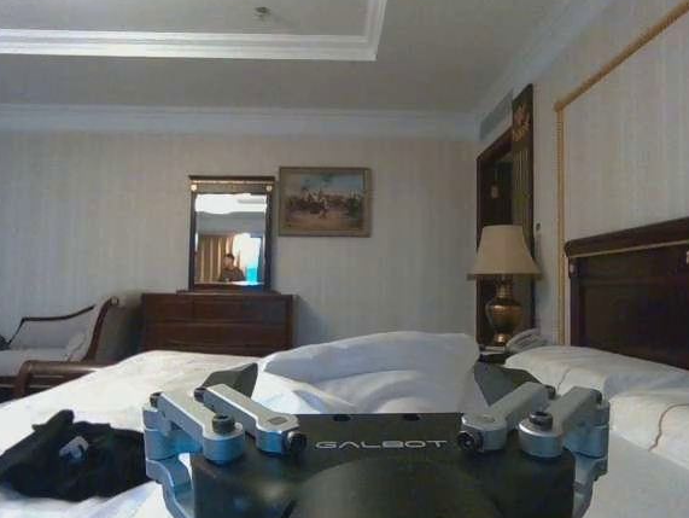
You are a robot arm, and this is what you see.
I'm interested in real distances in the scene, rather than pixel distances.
The estimated distance from the spot at 34,140 to the spot at 395,400 is four hundred thirty-seven centimetres.
Of the spot at 661,109 and the spot at 184,159, the one sitting further away is the spot at 184,159.
The real-world distance between the spot at 184,159 and the spot at 661,109 is approximately three hundred forty-four centimetres.
Of the spot at 112,257 and the spot at 395,400, the camera is closer to the spot at 395,400.
The spot at 115,254 has a depth from the camera of three hundred ninety-nine centimetres.
